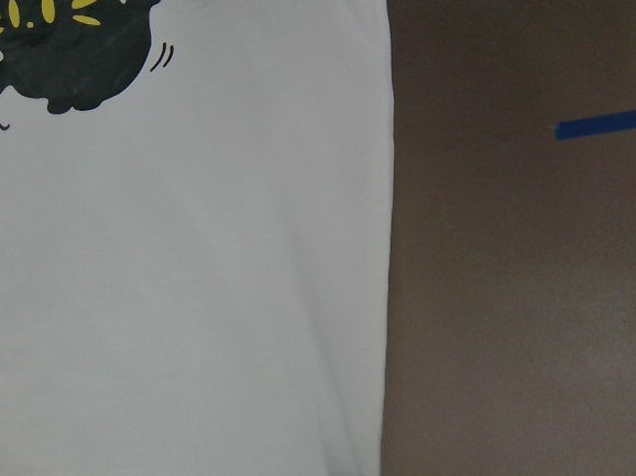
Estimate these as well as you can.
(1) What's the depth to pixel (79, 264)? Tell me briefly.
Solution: It's roughly 36 cm from the lens.
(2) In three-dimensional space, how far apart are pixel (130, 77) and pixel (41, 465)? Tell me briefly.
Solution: Estimated: 28 cm.
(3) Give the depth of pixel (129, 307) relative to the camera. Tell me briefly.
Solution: It's about 35 cm away.
